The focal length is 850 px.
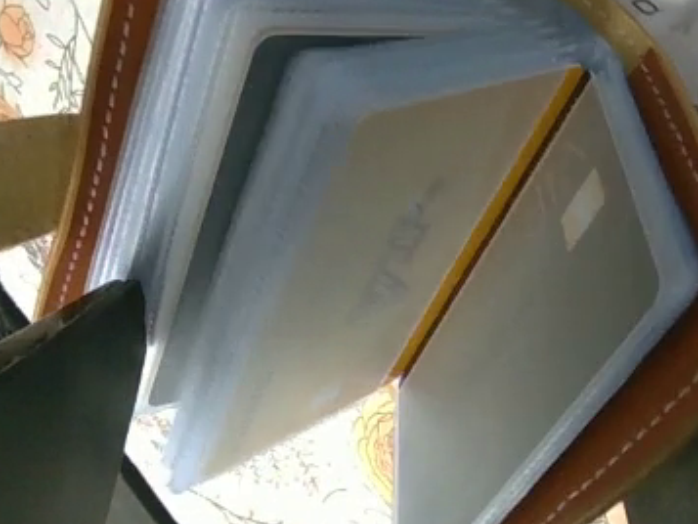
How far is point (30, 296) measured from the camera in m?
0.306

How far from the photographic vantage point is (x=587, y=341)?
108 millimetres

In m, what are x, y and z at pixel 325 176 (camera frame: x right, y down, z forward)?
(-0.003, -0.011, 0.106)

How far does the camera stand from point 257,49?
103mm

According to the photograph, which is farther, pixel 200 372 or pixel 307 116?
pixel 200 372

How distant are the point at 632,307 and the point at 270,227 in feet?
0.152

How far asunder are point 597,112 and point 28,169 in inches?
3.21

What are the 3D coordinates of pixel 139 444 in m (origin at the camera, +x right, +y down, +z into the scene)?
(-0.070, 0.061, 0.292)

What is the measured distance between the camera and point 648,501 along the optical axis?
0.120 metres

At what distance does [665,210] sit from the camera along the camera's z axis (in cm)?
10.0

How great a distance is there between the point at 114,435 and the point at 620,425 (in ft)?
0.252

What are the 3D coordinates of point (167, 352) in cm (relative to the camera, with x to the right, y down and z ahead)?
(-2.8, 1.4, 13.5)

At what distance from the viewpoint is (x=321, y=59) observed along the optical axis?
4.04 inches

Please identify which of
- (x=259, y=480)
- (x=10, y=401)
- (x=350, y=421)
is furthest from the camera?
(x=259, y=480)

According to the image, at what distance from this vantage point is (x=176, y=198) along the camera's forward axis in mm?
118

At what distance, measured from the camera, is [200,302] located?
128mm

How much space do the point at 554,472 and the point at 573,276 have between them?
1.03 inches

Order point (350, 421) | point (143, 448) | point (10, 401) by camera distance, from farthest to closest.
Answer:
point (143, 448)
point (350, 421)
point (10, 401)

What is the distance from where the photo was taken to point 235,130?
11.0 centimetres

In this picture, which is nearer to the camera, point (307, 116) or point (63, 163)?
point (307, 116)

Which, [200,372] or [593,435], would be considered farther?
[200,372]

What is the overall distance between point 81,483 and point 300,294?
0.039 metres

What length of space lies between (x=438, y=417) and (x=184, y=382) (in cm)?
4.6
